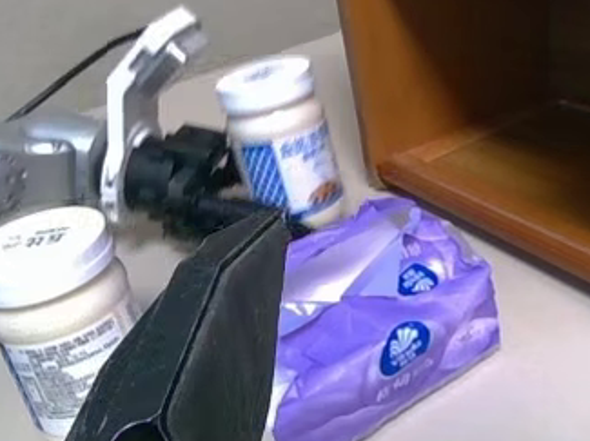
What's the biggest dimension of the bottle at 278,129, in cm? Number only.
9.9
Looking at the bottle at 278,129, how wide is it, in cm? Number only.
5.5
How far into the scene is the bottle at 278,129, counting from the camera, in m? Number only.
0.407
